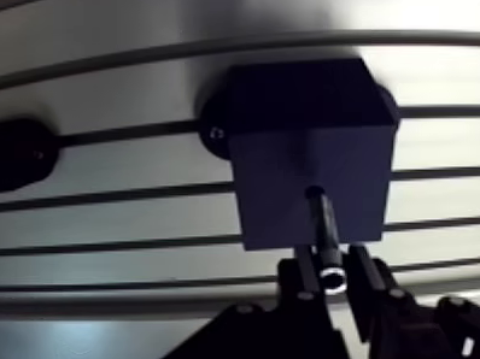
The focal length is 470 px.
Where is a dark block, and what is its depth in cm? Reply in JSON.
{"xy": [309, 121], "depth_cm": 20.0}
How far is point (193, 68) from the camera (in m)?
0.249
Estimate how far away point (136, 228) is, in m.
0.336
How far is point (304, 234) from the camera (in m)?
0.238
